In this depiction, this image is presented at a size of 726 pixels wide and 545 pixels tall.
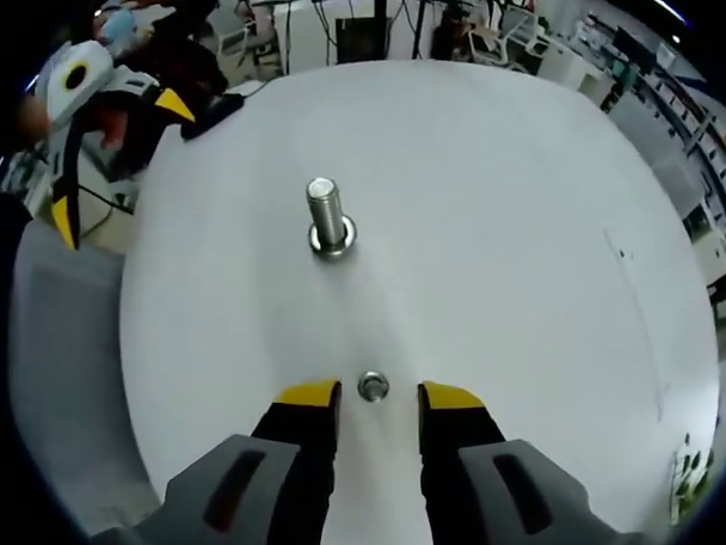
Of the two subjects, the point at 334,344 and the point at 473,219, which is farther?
the point at 473,219

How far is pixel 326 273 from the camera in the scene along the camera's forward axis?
190 mm

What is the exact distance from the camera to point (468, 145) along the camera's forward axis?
25.1cm

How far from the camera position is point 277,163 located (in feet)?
0.785

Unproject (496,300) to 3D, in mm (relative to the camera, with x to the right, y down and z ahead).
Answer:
(105, 22, 180)

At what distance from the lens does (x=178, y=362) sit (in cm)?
16.1

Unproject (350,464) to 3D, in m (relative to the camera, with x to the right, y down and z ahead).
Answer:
(-0.009, 0.130, 0.136)

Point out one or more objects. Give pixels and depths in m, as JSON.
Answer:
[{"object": "small bolt", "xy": [371, 387], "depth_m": 0.156}, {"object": "large bolt", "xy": [326, 219], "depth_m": 0.152}]

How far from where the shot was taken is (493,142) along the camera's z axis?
0.256 metres

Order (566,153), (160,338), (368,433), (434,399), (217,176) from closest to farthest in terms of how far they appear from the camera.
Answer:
(434,399) → (368,433) → (160,338) → (217,176) → (566,153)

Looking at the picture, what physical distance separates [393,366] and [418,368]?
1.8 centimetres

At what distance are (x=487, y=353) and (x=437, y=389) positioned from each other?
0.301ft

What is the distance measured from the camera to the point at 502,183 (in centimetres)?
22.8

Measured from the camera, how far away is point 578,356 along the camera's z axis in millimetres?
156

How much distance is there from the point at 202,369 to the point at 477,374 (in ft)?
0.684

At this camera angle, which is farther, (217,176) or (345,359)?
(217,176)

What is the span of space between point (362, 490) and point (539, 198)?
318 millimetres

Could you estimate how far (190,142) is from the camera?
0.272m
